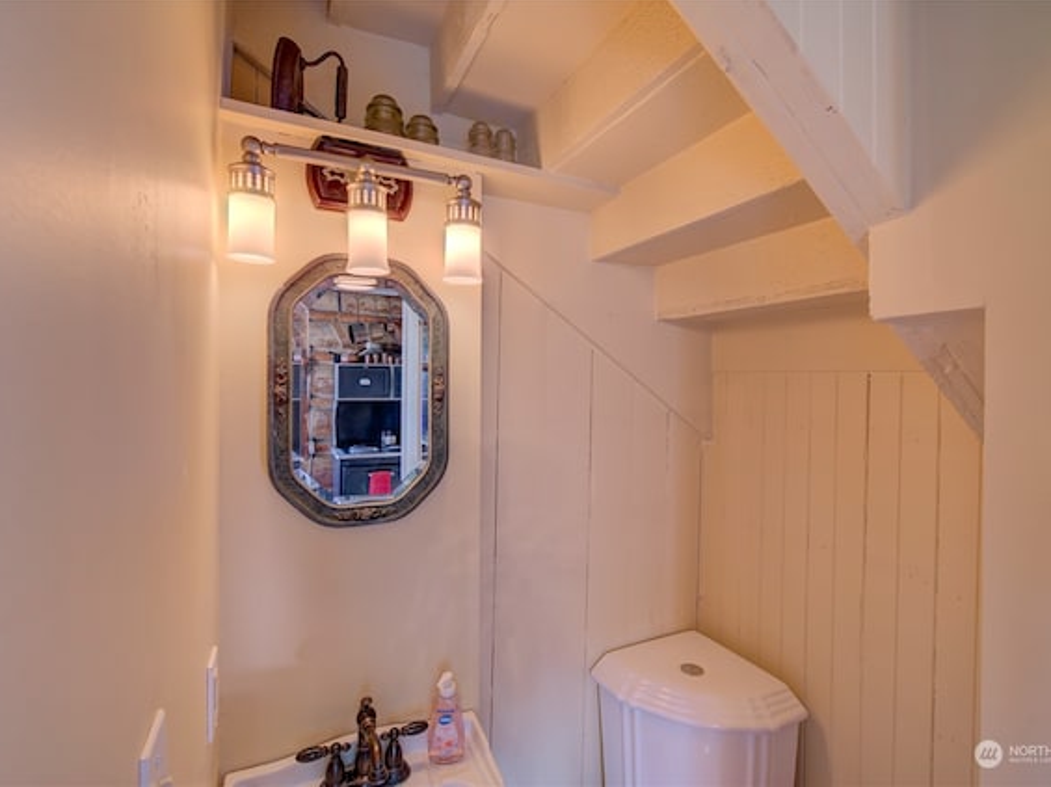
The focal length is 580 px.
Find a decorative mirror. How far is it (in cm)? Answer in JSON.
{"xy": [356, 393], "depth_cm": 92.7}
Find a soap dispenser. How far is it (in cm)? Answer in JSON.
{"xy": [445, 722], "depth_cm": 92.6}
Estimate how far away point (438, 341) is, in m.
0.968
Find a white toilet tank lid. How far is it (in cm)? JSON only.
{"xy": [698, 685], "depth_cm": 109.2}
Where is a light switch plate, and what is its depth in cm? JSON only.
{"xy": [212, 694], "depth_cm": 76.4}
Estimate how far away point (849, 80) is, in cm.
55.2
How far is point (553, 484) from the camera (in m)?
1.159
